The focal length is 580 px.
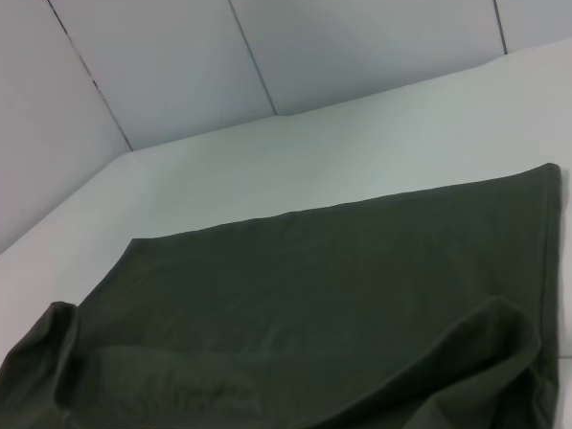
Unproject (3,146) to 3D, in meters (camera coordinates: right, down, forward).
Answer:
(-0.494, -0.118, 1.023)

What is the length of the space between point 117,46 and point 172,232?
19.45 inches

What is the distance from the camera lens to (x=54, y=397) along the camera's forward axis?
52.7cm

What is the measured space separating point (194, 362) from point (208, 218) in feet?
0.957

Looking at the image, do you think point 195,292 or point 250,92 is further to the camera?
point 250,92

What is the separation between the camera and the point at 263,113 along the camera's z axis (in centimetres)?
104.7

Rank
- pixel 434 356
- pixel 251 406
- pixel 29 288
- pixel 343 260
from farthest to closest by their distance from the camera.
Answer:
pixel 29 288 → pixel 343 260 → pixel 251 406 → pixel 434 356

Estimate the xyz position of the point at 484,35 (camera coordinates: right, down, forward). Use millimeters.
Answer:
(277, -250, 821)

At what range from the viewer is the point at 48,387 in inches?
22.40

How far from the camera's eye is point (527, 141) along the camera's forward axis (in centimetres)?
60.9

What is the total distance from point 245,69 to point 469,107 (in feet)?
1.376

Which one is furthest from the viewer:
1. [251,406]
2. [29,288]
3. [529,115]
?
[29,288]

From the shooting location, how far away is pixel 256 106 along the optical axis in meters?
1.045

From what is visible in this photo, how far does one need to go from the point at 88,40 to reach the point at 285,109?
415 millimetres

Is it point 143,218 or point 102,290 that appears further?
point 143,218

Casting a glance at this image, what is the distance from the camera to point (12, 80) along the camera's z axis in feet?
3.424

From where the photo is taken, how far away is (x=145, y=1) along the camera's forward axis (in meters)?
1.012

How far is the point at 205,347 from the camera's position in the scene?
1.699ft

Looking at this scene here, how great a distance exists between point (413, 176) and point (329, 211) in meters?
0.100

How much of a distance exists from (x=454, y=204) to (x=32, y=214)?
2.648 feet

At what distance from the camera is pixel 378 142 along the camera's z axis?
76.4 centimetres

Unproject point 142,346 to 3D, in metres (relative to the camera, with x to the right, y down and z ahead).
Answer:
(-0.139, 0.127, 0.562)

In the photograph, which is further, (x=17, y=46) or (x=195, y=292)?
(x=17, y=46)
